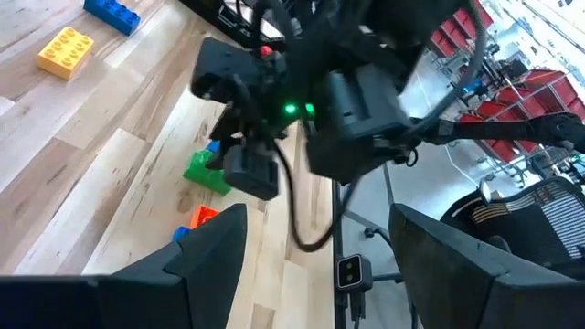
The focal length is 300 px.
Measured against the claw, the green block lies left.
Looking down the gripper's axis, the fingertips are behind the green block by 0.254 m.
